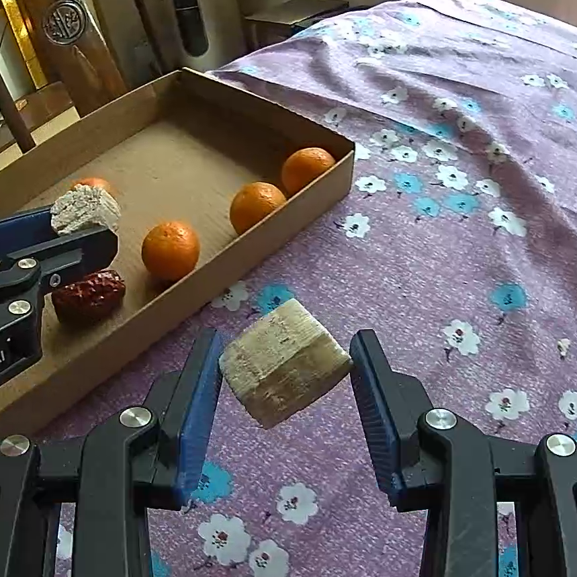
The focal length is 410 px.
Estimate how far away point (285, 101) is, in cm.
37.3
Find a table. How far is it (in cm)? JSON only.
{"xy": [524, 184], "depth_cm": 24.8}
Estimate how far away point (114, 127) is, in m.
0.339
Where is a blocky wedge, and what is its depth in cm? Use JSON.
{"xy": [281, 369], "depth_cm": 10.3}
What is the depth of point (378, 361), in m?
0.099
